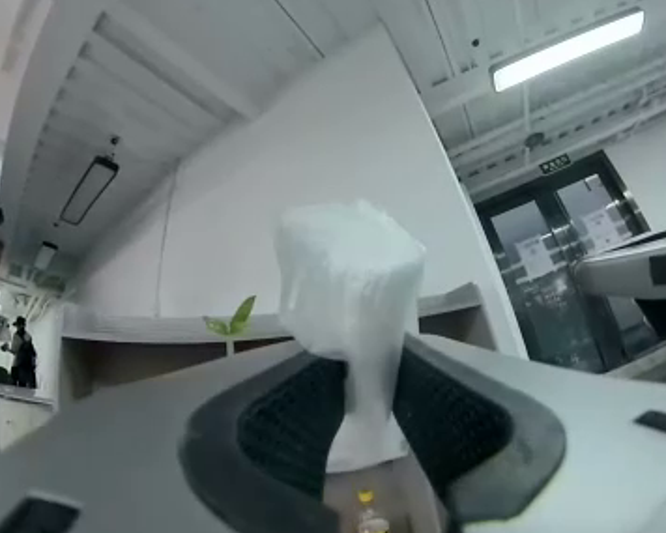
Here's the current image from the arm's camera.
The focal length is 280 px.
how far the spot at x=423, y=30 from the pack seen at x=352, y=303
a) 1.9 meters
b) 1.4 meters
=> a
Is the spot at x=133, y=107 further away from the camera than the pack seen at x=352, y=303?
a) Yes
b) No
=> a
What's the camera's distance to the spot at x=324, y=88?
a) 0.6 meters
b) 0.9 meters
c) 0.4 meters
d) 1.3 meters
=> d
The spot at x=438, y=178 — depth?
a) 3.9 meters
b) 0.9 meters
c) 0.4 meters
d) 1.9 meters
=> b
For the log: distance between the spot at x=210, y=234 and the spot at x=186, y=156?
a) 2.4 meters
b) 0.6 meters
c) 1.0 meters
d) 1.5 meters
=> c
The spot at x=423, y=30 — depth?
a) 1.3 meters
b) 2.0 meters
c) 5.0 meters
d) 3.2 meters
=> a
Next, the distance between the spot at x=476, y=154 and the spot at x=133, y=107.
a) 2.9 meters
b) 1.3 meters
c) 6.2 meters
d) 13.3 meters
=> a
